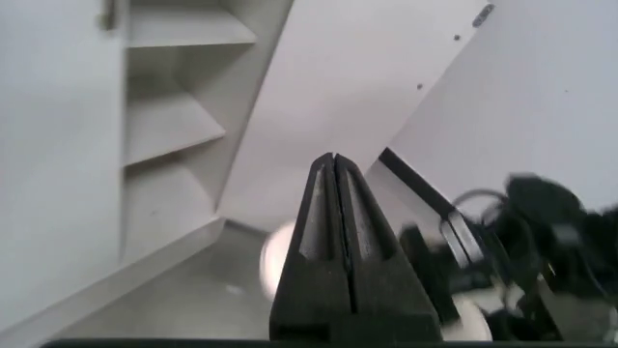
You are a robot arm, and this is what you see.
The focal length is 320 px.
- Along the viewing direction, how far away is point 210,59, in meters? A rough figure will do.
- 0.47 meters
